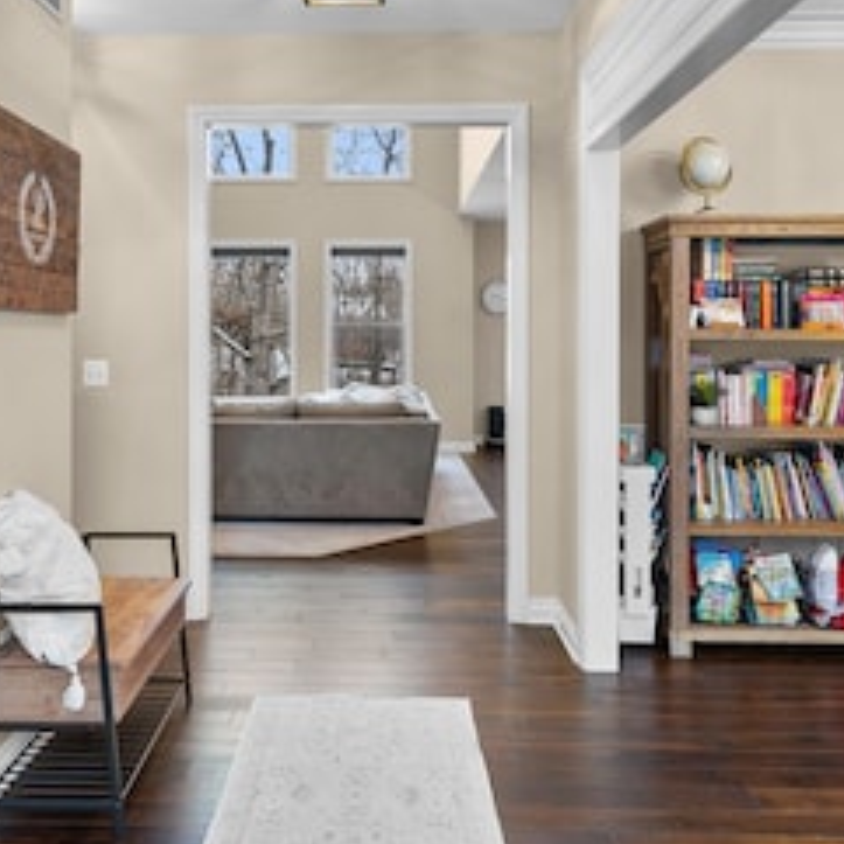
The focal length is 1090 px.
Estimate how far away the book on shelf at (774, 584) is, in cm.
441.4
